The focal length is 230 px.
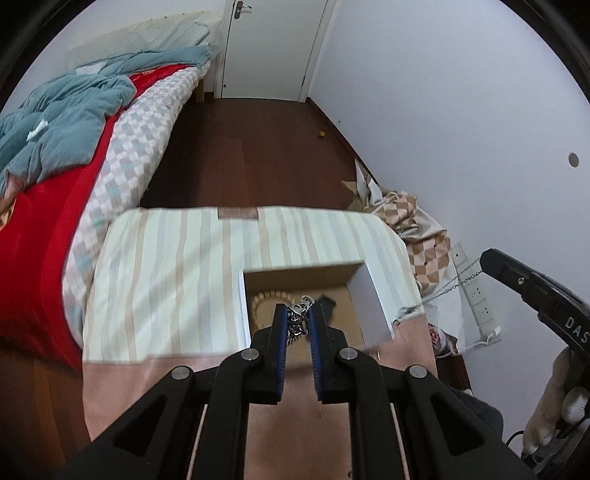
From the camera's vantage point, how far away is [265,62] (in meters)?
1.539

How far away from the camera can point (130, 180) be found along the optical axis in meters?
0.396

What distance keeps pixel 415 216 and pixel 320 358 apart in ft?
2.866

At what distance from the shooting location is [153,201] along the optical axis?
92.0 centimetres

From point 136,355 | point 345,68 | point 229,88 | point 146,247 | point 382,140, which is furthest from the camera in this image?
point 229,88

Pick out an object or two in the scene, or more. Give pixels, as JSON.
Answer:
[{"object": "red-covered bed", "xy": [52, 207]}]

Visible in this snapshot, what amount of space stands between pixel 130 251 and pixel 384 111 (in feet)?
4.424

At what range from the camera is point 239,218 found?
391 millimetres

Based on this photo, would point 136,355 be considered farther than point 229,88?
No

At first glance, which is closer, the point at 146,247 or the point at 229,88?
the point at 146,247

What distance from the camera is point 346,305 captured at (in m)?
0.347

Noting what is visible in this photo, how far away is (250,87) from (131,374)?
233.3 centimetres

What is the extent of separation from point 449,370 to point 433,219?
0.695 metres

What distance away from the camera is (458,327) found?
24.83 inches

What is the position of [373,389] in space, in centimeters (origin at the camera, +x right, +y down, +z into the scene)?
(2.3, 4.1, 5.5)

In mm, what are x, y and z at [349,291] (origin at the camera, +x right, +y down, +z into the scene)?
(86, 67, 357)

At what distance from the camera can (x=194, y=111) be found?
1501 mm

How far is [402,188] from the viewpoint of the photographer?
105.3cm
